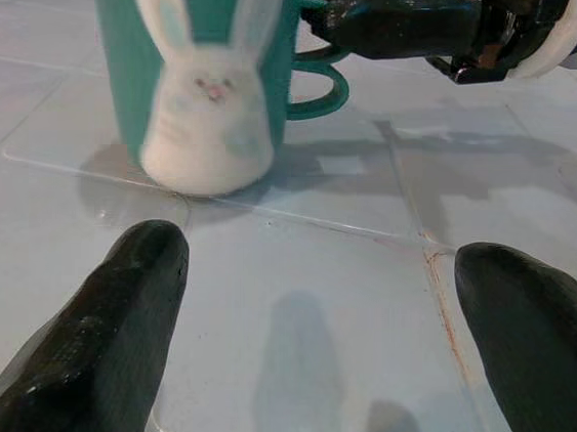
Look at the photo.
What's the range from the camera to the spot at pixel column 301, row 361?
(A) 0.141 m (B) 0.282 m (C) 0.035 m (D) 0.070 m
(A) 0.141 m
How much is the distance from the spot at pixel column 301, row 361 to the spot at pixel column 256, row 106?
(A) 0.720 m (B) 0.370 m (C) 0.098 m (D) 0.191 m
(C) 0.098 m
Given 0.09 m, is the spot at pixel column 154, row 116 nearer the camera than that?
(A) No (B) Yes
(A) No
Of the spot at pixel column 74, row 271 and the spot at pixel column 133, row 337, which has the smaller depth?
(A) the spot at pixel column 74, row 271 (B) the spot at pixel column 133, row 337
(B) the spot at pixel column 133, row 337
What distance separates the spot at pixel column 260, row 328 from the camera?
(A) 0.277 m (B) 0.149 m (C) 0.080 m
(B) 0.149 m
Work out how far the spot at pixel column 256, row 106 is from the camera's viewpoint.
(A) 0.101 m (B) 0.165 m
(B) 0.165 m
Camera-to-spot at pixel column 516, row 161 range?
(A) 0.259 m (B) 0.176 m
(A) 0.259 m
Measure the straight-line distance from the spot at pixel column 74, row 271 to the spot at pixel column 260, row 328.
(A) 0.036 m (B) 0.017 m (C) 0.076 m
(C) 0.076 m
